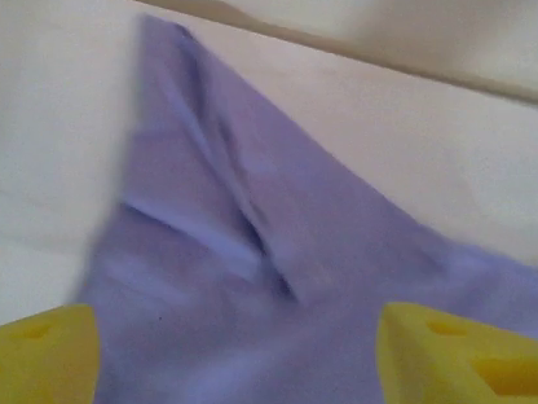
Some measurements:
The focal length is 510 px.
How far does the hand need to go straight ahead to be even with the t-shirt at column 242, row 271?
approximately 0.135 metres
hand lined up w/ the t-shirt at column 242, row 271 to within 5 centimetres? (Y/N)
N
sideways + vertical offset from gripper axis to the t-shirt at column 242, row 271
right: 0.004 metres / down: 0.100 metres
